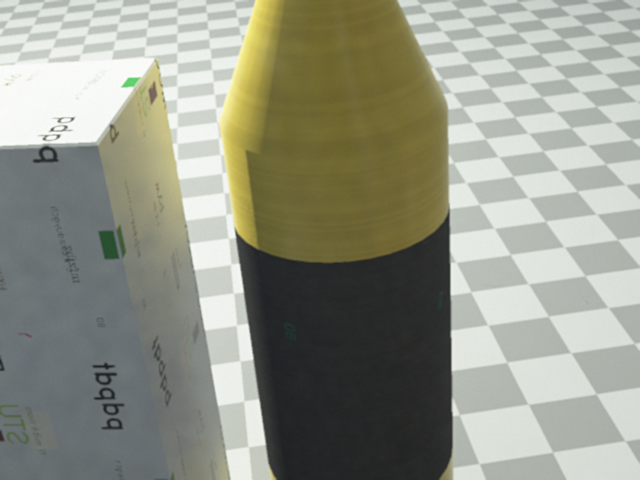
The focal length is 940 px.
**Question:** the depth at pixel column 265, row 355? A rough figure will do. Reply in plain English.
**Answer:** From the lens, pixel column 265, row 355 is about 334 mm away.

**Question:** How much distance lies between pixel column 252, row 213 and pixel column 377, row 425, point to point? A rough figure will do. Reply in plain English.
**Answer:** The distance of pixel column 252, row 213 from pixel column 377, row 425 is about 90 mm.

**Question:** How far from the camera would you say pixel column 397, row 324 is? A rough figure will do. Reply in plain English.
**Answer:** The distance from the camera to pixel column 397, row 324 is 313 mm.

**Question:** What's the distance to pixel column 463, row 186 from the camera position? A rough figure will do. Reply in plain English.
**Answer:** Pixel column 463, row 186 lies at roughly 662 mm from the camera.

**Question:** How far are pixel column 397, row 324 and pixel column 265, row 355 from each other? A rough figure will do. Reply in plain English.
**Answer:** The distance separating pixel column 397, row 324 and pixel column 265, row 355 is roughly 51 mm.

